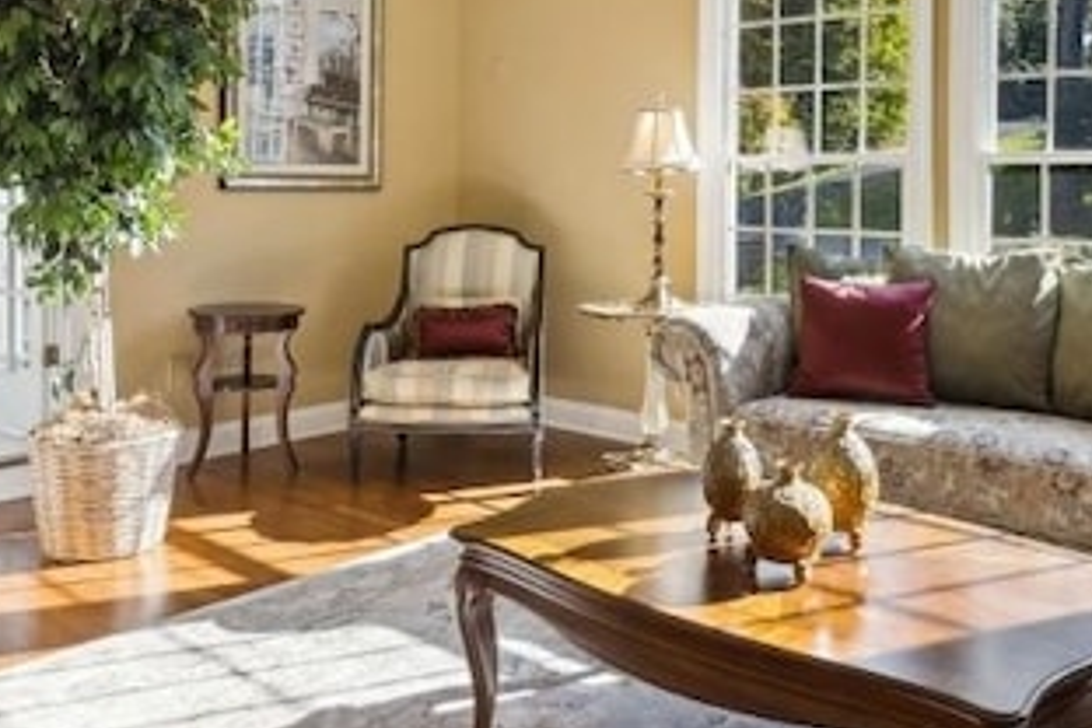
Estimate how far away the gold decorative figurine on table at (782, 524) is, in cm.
203.3
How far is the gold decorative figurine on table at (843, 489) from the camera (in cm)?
219.1
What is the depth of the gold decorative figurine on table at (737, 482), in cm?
221.7
